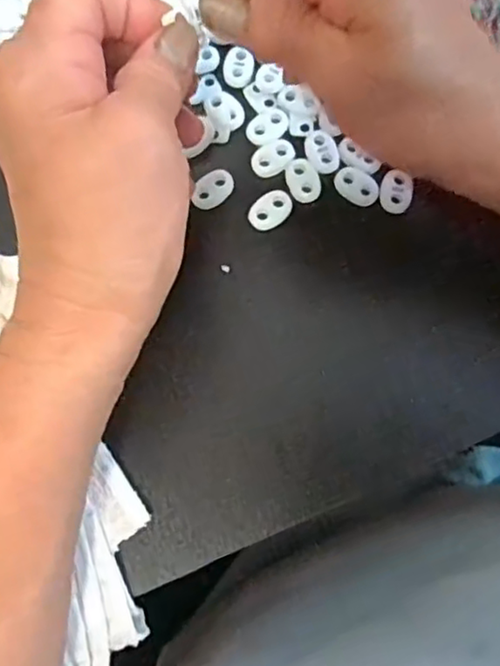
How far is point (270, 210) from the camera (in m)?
0.309
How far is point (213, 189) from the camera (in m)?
0.311
